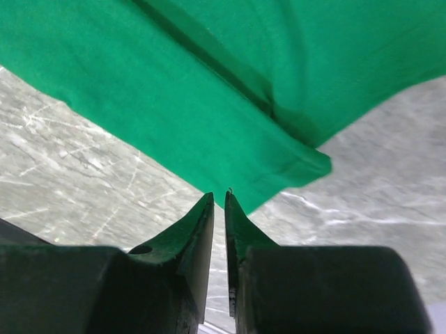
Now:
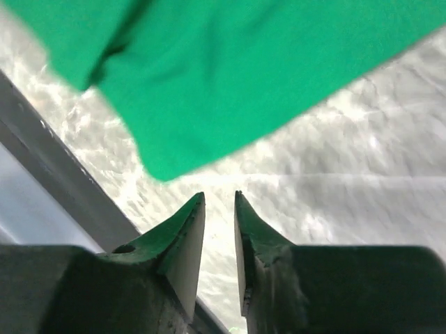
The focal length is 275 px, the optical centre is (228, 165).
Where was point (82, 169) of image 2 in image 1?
out of view
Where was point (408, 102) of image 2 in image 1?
out of view
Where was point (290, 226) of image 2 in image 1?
[24, 133]
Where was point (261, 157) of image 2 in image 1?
out of view
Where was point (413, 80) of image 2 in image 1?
out of view
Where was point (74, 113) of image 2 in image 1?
out of view
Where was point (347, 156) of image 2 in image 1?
out of view
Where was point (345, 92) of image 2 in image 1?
out of view
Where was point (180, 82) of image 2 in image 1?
out of view
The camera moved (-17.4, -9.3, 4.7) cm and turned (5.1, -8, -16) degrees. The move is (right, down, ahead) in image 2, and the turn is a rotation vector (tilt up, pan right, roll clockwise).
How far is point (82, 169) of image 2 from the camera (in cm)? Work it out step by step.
Same point in image 1: out of view, so can't triangulate
Estimated depth ≈ 30.1 cm
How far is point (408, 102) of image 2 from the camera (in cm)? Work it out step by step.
Same point in image 1: out of view, so can't triangulate
Estimated depth ≈ 12.9 cm
